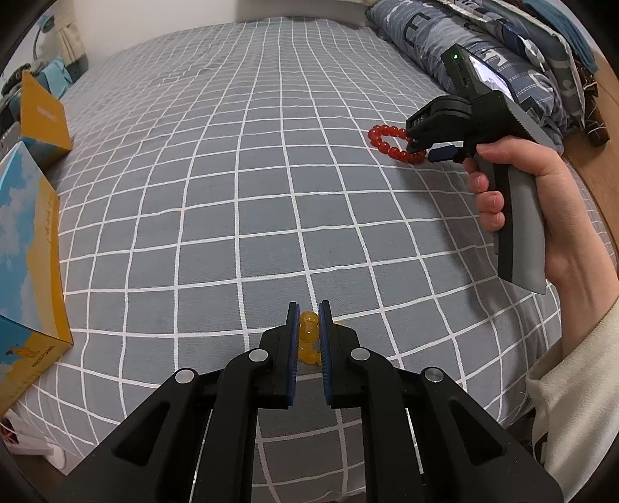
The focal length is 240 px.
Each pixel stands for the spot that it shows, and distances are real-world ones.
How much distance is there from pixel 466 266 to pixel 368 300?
0.11 meters

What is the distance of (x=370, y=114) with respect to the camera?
0.30 m

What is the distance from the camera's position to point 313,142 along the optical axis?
0.25m

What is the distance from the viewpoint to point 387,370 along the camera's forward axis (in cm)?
6.4

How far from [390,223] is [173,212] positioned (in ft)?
0.65

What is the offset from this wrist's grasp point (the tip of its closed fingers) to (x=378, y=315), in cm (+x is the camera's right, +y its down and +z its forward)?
(5.1, 0.9, 3.2)

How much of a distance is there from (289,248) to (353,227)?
5.8 cm

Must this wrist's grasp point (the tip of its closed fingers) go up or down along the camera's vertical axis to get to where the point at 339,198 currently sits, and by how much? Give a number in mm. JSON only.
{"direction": "up", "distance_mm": 85}

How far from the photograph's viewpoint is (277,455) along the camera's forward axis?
10.6cm

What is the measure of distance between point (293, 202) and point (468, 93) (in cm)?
17.9

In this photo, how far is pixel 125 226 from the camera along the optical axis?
178mm

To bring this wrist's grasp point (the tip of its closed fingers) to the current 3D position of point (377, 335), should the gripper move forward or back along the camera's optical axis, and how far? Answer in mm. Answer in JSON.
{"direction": "forward", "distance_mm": 24}

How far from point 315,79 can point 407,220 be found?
0.38 meters

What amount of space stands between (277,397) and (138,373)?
13.3 cm

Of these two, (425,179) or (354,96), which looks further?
(354,96)

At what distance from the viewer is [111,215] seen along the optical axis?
0.595 ft

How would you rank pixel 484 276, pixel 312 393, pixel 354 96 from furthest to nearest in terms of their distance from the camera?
pixel 354 96, pixel 484 276, pixel 312 393

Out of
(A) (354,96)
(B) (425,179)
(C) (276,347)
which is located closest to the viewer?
(C) (276,347)

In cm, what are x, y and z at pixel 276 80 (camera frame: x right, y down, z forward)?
(-6.1, -33.5, 36.8)

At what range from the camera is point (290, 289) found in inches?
6.54

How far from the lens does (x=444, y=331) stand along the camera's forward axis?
15.6 centimetres

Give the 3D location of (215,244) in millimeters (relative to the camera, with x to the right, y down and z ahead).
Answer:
(-73, -8, 178)

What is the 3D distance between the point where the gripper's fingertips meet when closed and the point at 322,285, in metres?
0.04

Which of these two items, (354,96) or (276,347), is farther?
(354,96)

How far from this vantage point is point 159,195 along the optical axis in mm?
196

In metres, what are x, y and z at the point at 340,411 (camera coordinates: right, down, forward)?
(0.020, 0.098, 0.124)
